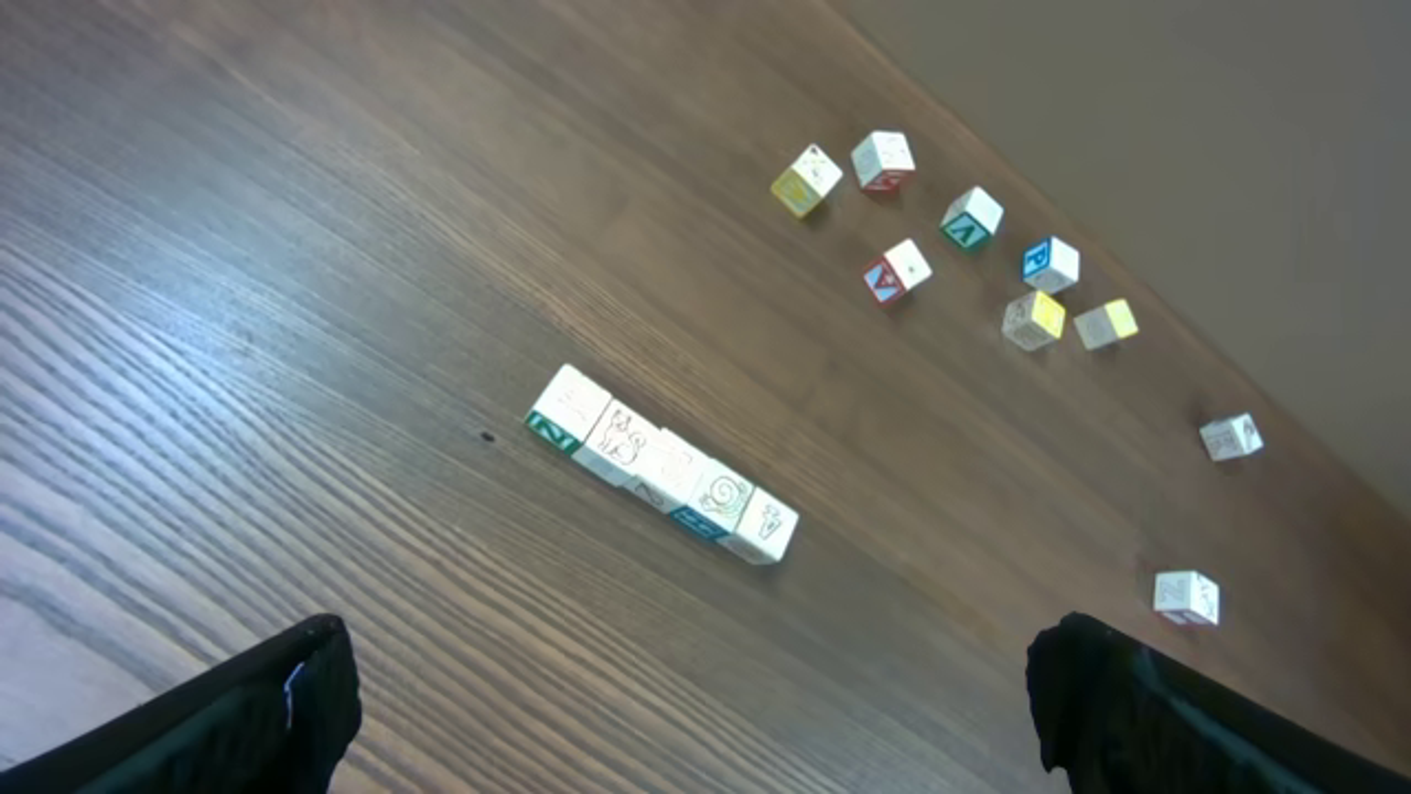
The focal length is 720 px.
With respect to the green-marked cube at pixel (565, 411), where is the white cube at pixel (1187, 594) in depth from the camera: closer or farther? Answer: farther
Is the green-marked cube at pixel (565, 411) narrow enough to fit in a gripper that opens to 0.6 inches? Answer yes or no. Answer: no
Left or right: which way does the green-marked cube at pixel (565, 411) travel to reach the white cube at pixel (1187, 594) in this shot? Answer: right
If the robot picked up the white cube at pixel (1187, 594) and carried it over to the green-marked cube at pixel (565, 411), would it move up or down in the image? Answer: up
